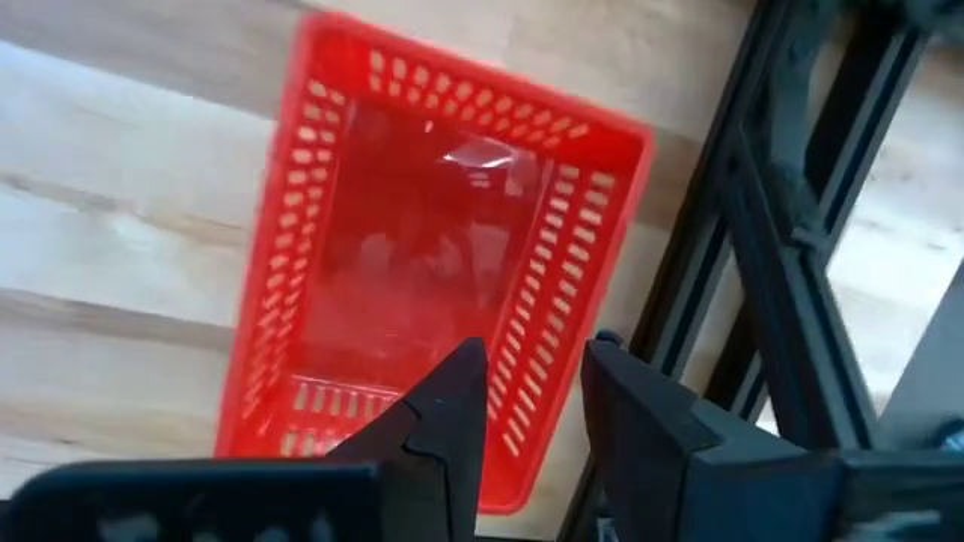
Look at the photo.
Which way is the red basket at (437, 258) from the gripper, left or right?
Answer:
left
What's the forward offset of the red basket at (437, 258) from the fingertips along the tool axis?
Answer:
11.2 cm
